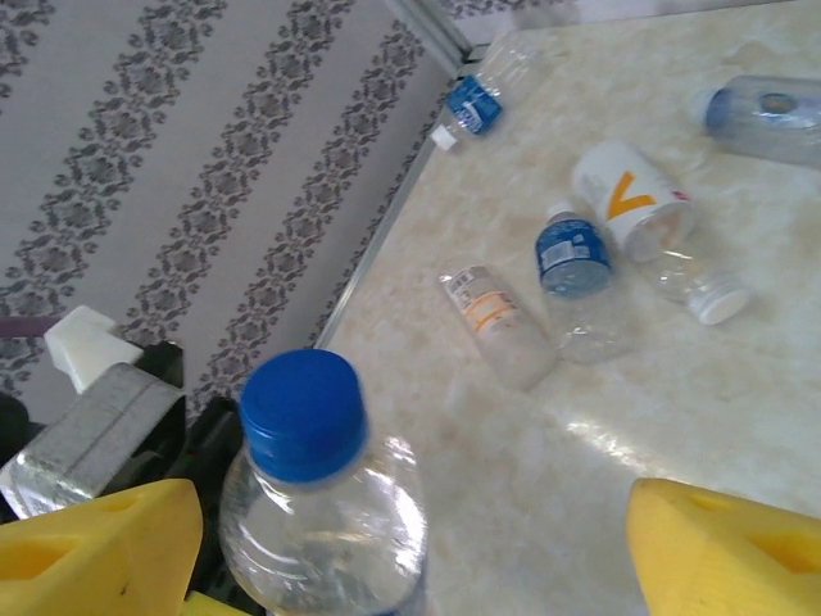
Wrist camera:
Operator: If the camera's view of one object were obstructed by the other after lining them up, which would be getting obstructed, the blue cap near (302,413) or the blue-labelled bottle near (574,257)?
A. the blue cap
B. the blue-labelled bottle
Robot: B.
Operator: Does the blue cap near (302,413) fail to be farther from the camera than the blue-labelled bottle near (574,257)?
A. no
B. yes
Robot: B.
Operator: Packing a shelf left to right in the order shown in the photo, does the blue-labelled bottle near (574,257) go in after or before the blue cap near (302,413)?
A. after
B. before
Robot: A.
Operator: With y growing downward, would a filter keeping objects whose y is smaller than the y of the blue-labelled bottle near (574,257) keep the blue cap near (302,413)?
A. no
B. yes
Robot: A.
